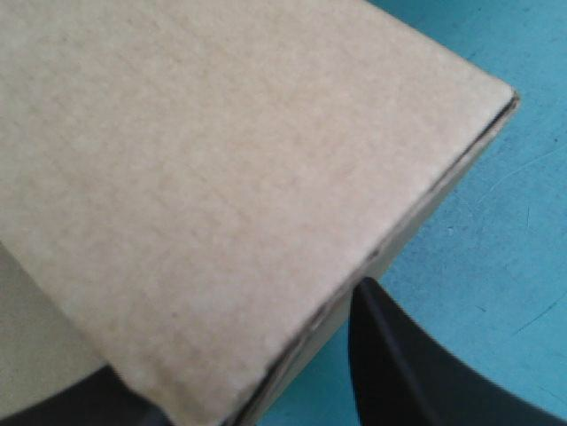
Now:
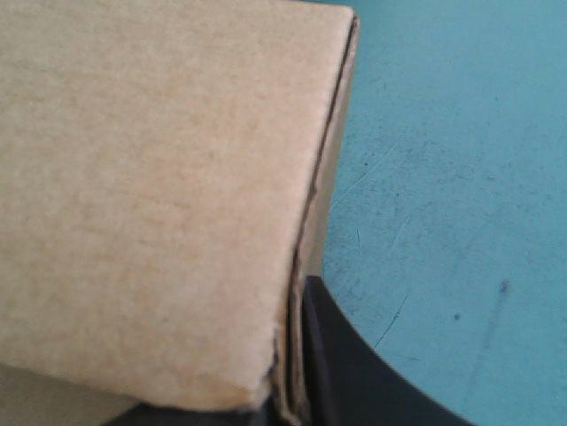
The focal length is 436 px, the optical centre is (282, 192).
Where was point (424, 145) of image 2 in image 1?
out of view
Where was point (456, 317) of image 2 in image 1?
out of view
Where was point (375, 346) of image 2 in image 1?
[518, 331]
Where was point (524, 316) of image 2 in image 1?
out of view
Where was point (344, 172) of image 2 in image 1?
[527, 143]
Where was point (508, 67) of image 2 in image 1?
out of view
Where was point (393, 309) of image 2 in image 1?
[550, 299]
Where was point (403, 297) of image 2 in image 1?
[564, 291]
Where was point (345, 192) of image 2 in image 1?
[523, 164]
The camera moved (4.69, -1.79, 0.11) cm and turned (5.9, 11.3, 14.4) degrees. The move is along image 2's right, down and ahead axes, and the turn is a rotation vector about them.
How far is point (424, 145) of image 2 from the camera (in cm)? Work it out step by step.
Same point in image 1: out of view, so can't triangulate
Estimated depth ≈ 32.3 cm
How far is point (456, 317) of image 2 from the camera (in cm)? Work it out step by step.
Same point in image 1: out of view, so can't triangulate
Estimated depth ≈ 27.3 cm
